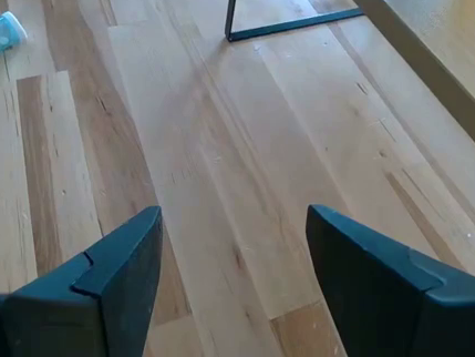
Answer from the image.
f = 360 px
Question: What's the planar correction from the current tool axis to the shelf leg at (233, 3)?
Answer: Move the gripper 0.013 meters to the right and 0.073 meters up.

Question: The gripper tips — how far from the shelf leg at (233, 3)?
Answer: 0.273 meters away.

